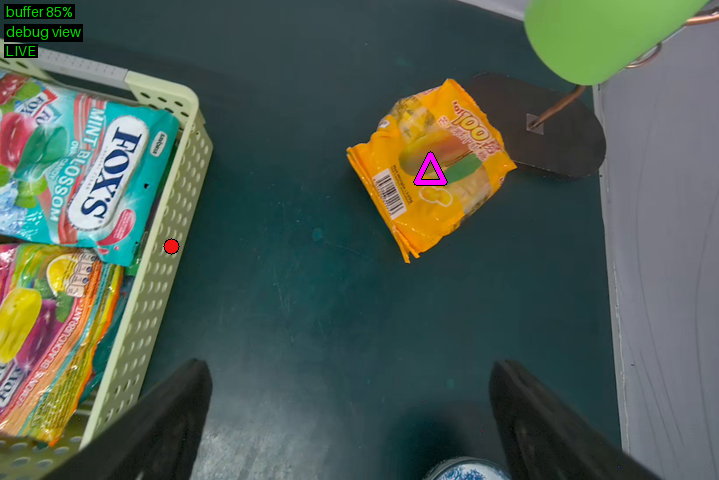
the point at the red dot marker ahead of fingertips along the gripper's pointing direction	16.7 cm
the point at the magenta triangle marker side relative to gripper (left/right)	Right
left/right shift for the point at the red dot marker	Left 16.3 cm
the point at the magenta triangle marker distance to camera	33.3 cm
